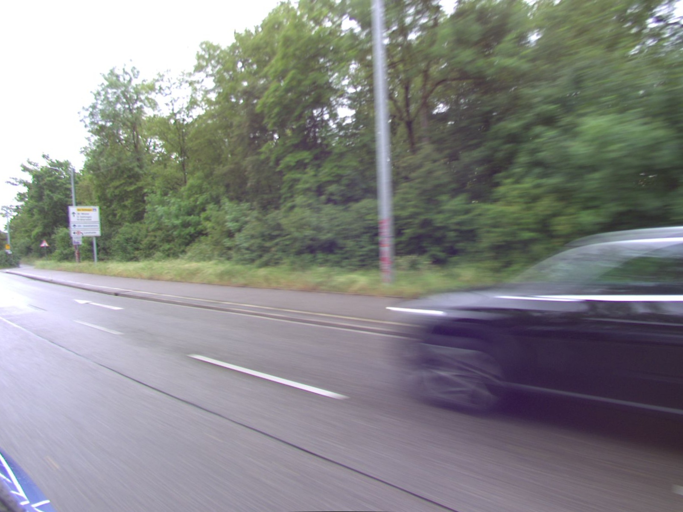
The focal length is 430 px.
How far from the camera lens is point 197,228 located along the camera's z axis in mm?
28098

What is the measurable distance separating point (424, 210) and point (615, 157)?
5545 millimetres

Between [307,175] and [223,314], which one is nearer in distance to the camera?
[223,314]

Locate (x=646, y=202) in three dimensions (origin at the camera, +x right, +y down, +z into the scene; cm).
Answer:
(695, -118, 967)

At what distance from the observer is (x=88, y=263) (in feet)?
118

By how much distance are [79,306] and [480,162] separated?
14094 mm

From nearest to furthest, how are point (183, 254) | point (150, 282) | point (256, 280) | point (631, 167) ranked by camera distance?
point (631, 167) < point (256, 280) < point (150, 282) < point (183, 254)

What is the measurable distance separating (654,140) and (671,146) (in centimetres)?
149

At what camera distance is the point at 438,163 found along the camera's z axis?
43.5ft

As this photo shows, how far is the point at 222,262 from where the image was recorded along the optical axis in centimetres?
1988

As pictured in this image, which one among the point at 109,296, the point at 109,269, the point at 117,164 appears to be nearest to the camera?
the point at 109,296

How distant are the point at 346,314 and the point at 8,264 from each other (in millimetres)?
70338

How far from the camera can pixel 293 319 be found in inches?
370

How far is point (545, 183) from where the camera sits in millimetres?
11309

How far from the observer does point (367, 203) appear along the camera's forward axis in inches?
615

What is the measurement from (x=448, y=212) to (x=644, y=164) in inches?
231

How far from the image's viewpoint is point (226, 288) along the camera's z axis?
1597cm

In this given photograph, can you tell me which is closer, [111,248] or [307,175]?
[307,175]

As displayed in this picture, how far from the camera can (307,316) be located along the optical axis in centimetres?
939

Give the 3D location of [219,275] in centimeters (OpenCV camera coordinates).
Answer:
(-503, 78, 1751)

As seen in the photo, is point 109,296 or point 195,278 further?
point 195,278

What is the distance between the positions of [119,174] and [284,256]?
3163 centimetres

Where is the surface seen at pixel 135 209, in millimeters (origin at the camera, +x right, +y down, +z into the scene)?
(-16908, -3718, 35113)
